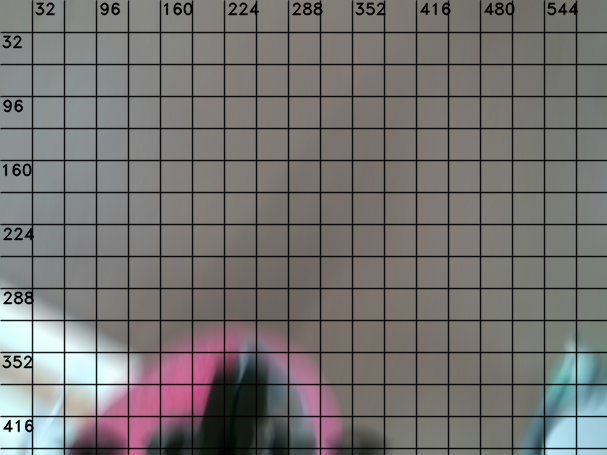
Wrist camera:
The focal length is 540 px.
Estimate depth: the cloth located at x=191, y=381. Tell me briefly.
Its depth is about 15.8 centimeters.
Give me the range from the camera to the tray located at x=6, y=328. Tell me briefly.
It's about 40.5 centimeters away.
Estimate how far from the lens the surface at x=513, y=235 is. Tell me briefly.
It's about 62.3 centimeters away.
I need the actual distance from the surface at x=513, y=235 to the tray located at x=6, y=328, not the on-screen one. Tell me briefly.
Roughly 51.9 centimeters.
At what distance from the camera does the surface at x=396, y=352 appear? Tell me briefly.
About 55.2 centimeters from the camera.
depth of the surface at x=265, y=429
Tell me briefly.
12.4 centimeters from the camera.
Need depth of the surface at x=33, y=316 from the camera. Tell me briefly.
It's roughly 41.4 centimeters from the lens.
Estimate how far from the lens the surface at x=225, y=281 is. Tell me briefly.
I'd say 48.5 centimeters.
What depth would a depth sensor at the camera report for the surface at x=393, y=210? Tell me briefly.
56.2 centimeters, roughly.
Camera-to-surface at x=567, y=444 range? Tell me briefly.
Roughly 59.1 centimeters.
